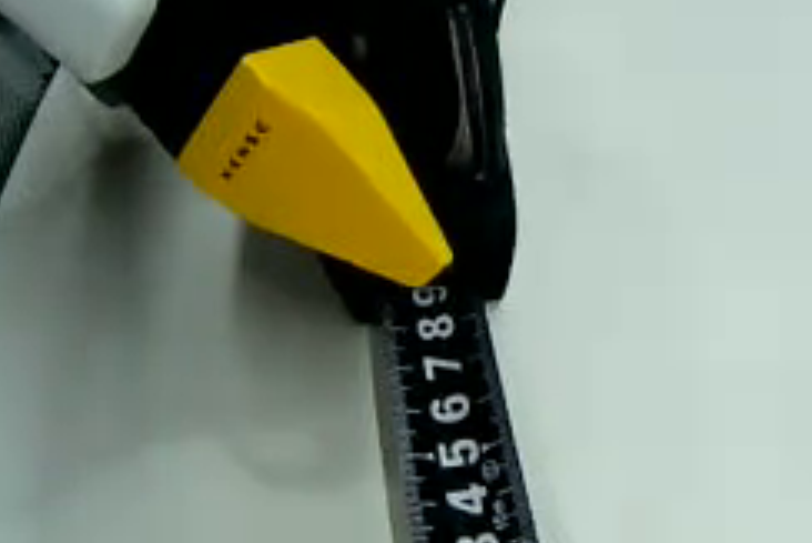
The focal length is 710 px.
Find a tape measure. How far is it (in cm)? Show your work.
Position in the image: (464, 518)
Edges: (396, 518), (525, 487)
Size in pixels = sqrt((525 - 396)**2 + (518 - 487)**2) = 133 px
Physical size ~ 2.5 cm
Depth = focal length * physical size / size in pixels = 710 * 2.5 / 133 = 13.3 cm
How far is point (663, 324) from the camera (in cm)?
16.4
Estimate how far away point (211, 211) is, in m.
0.192
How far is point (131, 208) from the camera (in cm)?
19.5
